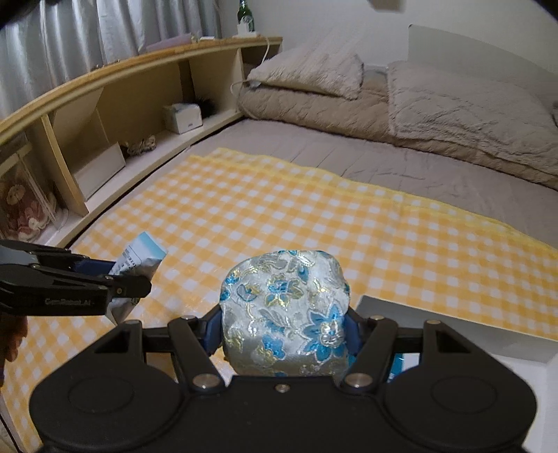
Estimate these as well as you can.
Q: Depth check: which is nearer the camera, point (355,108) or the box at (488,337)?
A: the box at (488,337)
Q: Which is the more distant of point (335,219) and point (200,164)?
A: point (200,164)
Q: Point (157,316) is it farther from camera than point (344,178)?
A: no
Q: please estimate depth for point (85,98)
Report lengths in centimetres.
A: 41.5 centimetres
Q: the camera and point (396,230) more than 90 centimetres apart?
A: no
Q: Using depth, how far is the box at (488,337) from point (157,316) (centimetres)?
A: 42.5 centimetres
